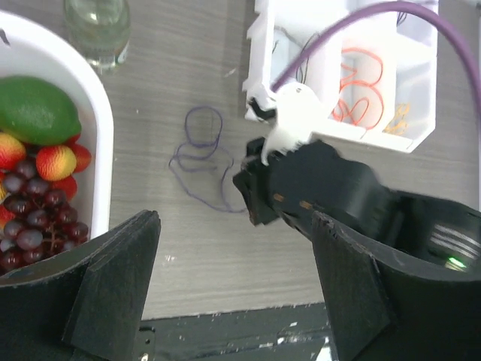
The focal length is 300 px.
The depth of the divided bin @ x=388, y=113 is 19 in.
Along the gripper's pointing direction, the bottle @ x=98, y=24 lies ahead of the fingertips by 9 in.
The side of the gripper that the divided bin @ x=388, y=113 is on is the right.
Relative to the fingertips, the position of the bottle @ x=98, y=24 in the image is higher.
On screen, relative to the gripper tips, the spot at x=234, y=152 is higher.
